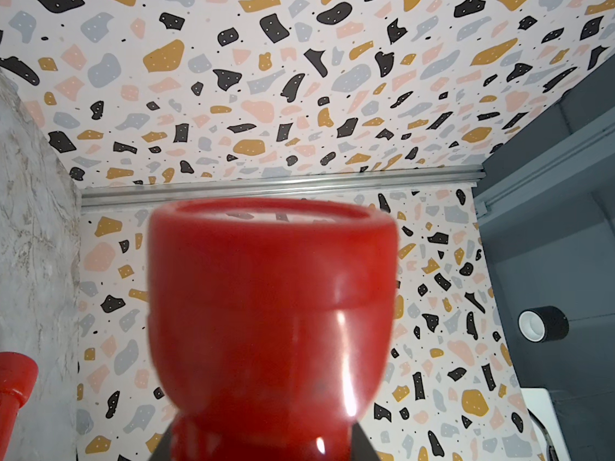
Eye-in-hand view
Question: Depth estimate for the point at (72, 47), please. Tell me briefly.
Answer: It's roughly 40.8 centimeters from the lens.

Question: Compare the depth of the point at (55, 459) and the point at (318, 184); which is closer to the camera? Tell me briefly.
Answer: I'd say the point at (55, 459).

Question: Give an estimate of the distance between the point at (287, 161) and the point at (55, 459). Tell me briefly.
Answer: It comes to 60.2 centimeters.

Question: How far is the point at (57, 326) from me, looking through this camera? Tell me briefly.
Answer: Its depth is about 47.9 centimeters.

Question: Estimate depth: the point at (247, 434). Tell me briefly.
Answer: Estimated at 6.2 centimeters.

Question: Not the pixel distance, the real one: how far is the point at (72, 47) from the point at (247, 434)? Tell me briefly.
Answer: Estimated: 50.4 centimeters.

